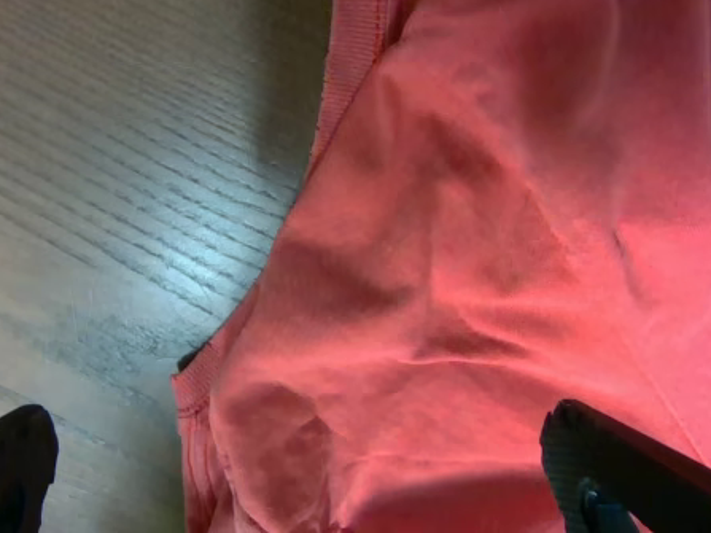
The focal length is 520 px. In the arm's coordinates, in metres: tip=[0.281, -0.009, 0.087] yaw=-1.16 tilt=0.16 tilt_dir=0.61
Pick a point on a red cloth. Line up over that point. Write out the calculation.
Red cloth: pixel (538, 253)
Spot straight below the gripper: (304, 274)
Error right in the picture ≈ 0.074 m
Error up in the picture ≈ 0.012 m
Picture right, in the arm's axes = (cos(yaw), sin(yaw)) = (cos(-1.16), sin(-1.16)) = (0.399, -0.917)
Picture up, in the arm's axes = (-sin(yaw), cos(yaw)) = (0.917, 0.399)
Move = error right × picture right + error up × picture up = 0.074 × (0.399, -0.917) + 0.012 × (0.917, 0.399) = (0.041, -0.063) m
Target = tip + move = (0.281, -0.009) + (0.041, -0.063) = (0.322, -0.072) m
Length of the move = √(0.041² + (-0.063)²) = 0.075 m
Already lined up (within 0.02 m)? 0.075 ≥ 0.02, so no
